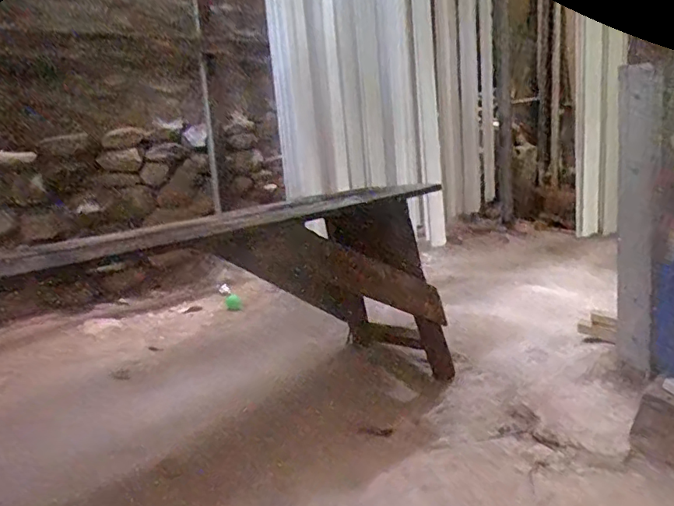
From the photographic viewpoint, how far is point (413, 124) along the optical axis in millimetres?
2341

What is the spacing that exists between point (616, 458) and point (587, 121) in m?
1.81

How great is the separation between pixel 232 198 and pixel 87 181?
2.851 feet

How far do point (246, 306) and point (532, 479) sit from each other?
1548 millimetres

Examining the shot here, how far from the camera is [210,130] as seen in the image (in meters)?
2.68

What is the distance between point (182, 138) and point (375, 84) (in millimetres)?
962

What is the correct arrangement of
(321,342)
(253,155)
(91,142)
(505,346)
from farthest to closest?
(253,155) > (91,142) > (321,342) > (505,346)

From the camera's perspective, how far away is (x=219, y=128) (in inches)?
107.59

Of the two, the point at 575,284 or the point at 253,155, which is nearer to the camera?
the point at 575,284

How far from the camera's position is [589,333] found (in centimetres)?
153.6

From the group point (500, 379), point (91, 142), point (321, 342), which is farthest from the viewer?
point (91, 142)

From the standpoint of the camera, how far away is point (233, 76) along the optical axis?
2.77m

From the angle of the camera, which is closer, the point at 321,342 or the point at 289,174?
the point at 321,342

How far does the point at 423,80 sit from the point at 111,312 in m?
1.63

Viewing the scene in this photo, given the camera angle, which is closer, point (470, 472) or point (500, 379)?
point (470, 472)

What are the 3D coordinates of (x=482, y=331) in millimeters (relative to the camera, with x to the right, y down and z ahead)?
(480, 257, 1849)

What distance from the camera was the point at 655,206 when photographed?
1.25m

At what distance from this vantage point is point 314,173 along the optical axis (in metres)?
2.67

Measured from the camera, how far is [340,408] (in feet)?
4.66

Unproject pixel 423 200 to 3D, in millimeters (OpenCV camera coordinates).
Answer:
(368, -223, 2379)

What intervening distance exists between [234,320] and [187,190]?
76.6 cm

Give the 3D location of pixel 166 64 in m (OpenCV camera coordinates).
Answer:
(-0.757, -0.836, 2.487)

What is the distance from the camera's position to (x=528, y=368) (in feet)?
4.98
